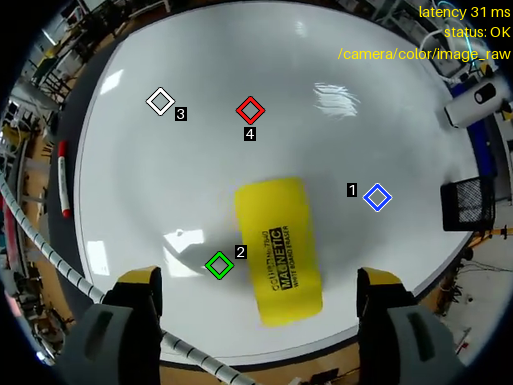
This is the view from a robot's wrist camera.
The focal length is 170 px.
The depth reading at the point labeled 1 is 0.145 m.
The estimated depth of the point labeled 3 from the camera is 0.154 m.
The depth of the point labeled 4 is 0.153 m.
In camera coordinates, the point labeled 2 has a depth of 0.134 m.
